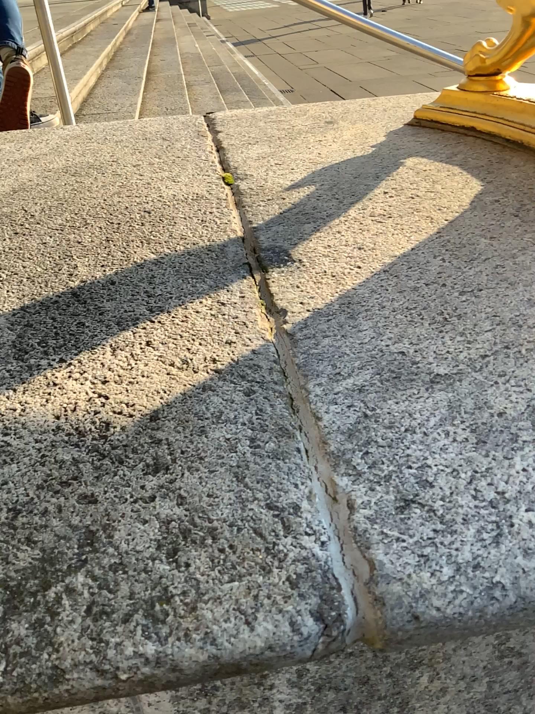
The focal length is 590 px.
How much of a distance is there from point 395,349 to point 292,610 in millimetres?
271

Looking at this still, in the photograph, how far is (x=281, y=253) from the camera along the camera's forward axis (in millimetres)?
714

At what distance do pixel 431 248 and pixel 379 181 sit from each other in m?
0.24

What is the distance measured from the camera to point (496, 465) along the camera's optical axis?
16.5 inches

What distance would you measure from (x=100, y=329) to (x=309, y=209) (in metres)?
0.37

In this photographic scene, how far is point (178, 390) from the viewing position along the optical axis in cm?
50

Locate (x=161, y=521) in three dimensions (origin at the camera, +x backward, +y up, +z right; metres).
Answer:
(-0.39, -0.11, -0.07)

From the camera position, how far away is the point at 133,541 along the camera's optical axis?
384 mm

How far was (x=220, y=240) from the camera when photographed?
2.47ft

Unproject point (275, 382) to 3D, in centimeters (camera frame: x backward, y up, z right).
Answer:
(-51, -3, 1)

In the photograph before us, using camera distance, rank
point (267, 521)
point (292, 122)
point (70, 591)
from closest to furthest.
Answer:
point (70, 591), point (267, 521), point (292, 122)

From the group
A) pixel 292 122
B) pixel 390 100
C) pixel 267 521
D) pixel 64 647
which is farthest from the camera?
pixel 390 100

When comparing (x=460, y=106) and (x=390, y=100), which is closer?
(x=460, y=106)

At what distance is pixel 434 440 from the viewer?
0.44 meters

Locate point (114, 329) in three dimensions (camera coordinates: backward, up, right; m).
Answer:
(-0.59, 0.02, -0.15)

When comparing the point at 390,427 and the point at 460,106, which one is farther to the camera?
the point at 460,106

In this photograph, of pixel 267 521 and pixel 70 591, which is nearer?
pixel 70 591

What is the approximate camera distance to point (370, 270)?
2.19 feet

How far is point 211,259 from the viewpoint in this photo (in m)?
0.71

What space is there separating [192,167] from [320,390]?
26.8 inches

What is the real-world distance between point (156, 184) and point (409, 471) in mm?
708

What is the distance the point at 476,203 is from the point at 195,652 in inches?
27.2

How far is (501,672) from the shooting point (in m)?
0.62
